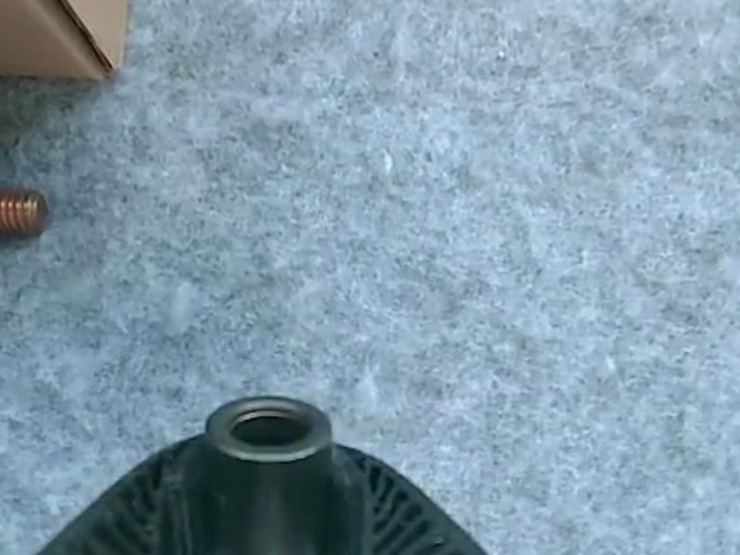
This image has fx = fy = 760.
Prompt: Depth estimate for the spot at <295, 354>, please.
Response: 164mm.

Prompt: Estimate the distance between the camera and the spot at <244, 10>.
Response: 176mm.

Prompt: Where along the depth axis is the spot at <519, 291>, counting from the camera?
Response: 166mm.

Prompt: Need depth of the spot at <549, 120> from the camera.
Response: 171mm.

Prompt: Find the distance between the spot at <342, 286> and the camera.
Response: 166mm.

